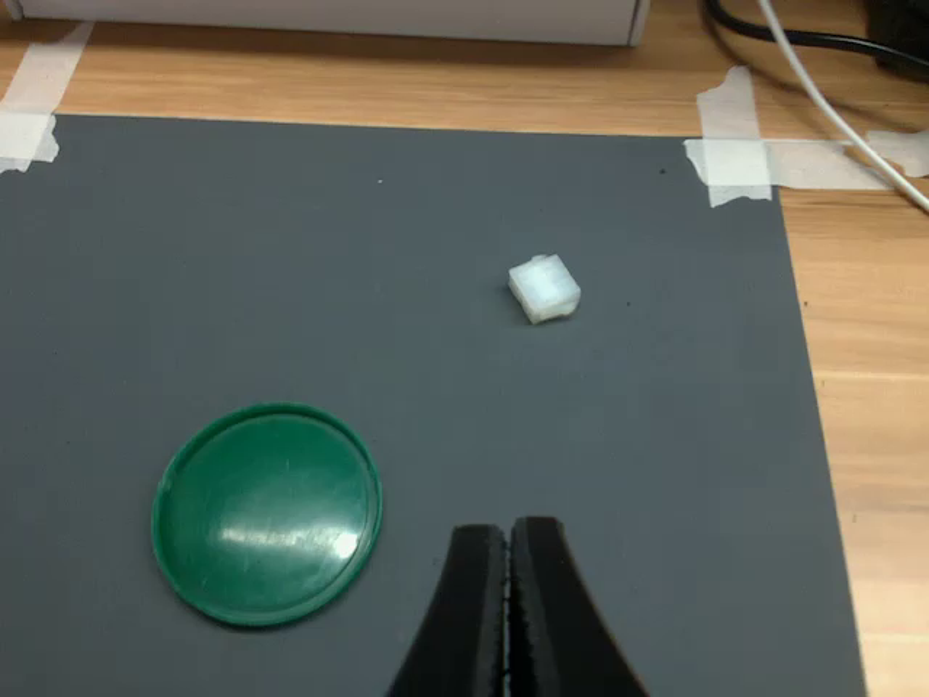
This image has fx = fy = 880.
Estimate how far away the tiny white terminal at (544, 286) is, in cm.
38.7
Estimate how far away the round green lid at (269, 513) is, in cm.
31.9
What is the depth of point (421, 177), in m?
0.428
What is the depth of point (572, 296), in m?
0.382
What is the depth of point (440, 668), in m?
0.127
